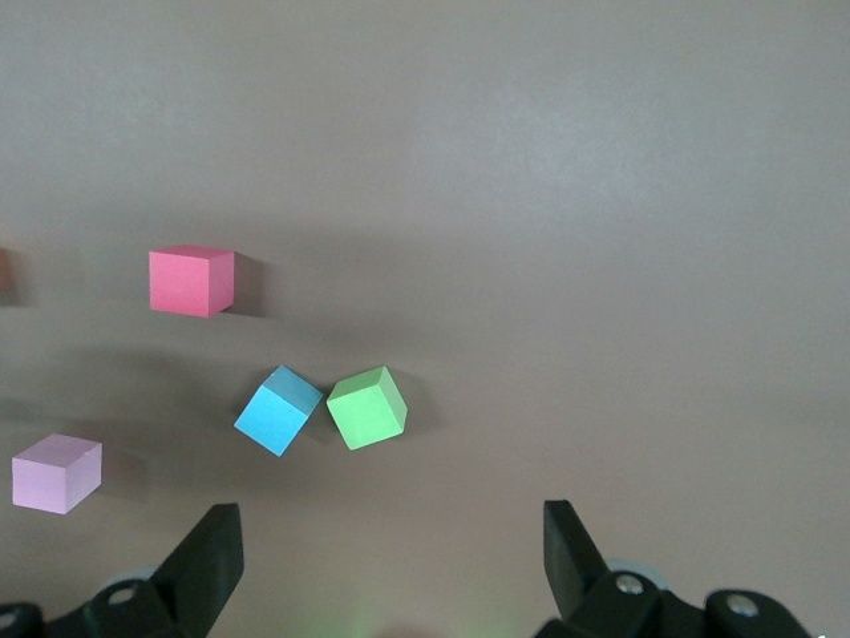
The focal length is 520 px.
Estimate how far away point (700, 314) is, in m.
0.54
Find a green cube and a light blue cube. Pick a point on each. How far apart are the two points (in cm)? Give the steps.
Green cube: at (367, 406), depth ≈ 52.0 cm
Light blue cube: at (284, 402), depth ≈ 52.4 cm
Gap across the image ≈ 8.5 cm
Depth gap = 52.4 - 52.0 = 0.4 cm
Distance = √(gap across the image² + depth gap²) = √(8.5² + 0.4²) = 8.5 cm
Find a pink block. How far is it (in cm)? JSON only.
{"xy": [57, 472], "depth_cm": 55.4}
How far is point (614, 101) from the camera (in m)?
0.49
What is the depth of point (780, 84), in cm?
47.9
